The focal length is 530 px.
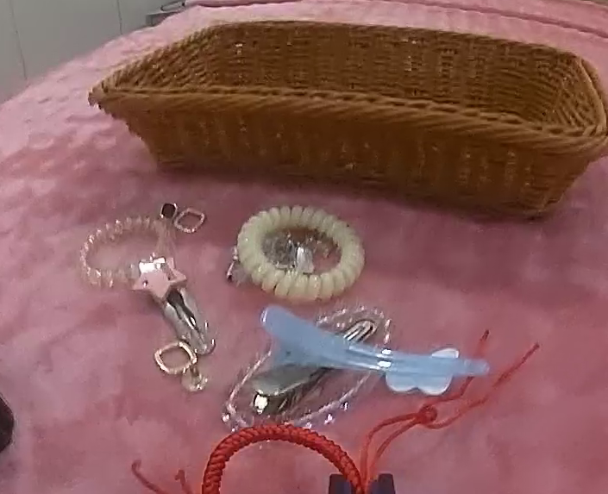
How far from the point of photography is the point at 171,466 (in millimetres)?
152

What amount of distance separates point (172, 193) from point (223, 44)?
17.6 centimetres

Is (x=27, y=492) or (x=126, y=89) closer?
(x=27, y=492)

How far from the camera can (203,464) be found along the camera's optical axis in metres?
0.15

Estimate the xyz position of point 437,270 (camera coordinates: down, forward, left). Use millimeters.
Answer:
(9, 225, -57)

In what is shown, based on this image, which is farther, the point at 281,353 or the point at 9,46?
the point at 9,46

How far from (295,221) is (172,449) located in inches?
4.64

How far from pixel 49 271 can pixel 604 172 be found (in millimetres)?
333

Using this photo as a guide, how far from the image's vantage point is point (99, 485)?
0.481 ft

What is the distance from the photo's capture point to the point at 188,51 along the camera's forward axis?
0.37 meters

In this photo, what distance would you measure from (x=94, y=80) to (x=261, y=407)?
51.6cm

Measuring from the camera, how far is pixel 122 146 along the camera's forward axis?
36.7cm

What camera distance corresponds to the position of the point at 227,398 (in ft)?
0.57

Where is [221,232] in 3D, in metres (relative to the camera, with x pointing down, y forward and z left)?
(-0.008, 0.259, 0.040)

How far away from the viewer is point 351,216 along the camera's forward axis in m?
0.26

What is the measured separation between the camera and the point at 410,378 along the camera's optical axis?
0.17m

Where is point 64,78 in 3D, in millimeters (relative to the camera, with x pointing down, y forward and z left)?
(-222, 597, 297)

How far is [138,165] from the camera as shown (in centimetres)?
33.4

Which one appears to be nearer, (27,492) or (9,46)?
(27,492)

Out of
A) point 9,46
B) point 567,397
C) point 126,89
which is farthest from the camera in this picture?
point 9,46

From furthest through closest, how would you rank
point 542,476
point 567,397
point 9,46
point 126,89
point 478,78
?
point 9,46 > point 478,78 > point 126,89 > point 567,397 > point 542,476

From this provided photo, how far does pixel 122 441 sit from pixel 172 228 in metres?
0.13

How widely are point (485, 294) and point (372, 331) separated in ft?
0.17
